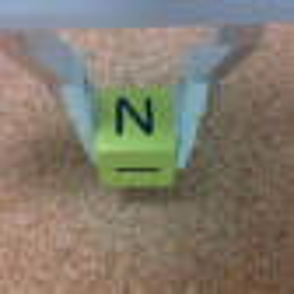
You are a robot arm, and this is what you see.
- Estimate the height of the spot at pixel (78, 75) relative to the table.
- 3.2 inches.
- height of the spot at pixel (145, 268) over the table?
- 0.0 inches.
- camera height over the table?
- 7.4 inches.
